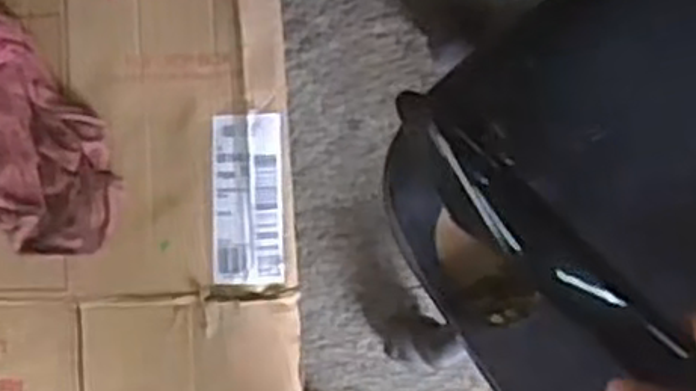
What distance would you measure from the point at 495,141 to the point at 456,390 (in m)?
0.483

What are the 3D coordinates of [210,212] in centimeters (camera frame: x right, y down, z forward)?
(-14.6, 1.8, 109.9)

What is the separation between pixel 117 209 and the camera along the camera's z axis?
109.1 centimetres

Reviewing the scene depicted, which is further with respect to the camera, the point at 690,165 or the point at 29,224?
the point at 29,224

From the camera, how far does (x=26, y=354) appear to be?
1115 mm

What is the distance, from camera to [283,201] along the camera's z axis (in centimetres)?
110.3

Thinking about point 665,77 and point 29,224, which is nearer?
point 665,77

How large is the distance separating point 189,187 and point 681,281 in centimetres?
54.1

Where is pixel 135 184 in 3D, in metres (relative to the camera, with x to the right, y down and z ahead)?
(-0.227, -0.011, 1.094)

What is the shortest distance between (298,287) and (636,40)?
477 millimetres

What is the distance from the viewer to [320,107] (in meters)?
1.125

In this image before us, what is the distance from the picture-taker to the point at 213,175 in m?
1.097

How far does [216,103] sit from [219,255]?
6.35 inches

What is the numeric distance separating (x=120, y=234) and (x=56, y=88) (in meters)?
0.172

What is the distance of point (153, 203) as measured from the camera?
1096 millimetres

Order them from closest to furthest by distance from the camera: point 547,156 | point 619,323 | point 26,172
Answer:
point 619,323, point 547,156, point 26,172

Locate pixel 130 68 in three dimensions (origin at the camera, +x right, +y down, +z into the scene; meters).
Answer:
(-0.231, -0.136, 1.094)

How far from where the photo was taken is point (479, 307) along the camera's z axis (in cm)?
76.3

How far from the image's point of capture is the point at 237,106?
42.79 inches

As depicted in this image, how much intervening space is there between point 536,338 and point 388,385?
408 millimetres

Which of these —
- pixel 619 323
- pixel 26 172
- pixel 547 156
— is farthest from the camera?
pixel 26 172

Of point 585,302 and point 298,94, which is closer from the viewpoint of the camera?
point 585,302

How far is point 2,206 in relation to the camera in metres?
1.083
